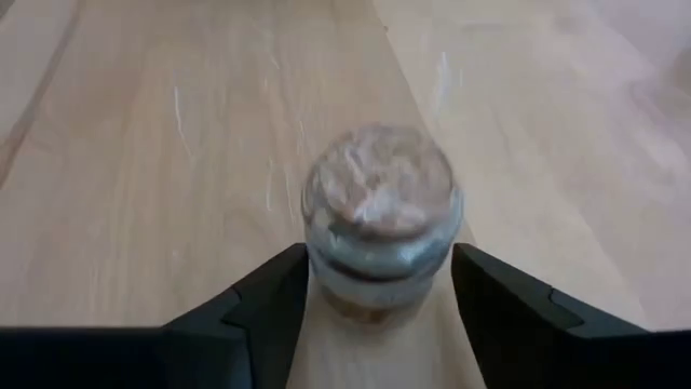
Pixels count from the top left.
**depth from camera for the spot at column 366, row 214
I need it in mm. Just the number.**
84

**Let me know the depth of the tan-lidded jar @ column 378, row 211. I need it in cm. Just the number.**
8.4

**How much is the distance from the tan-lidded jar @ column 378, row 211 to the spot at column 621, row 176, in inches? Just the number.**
5.1

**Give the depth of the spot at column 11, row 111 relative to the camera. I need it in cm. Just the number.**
17.3

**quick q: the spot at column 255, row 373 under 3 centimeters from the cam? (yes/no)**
no

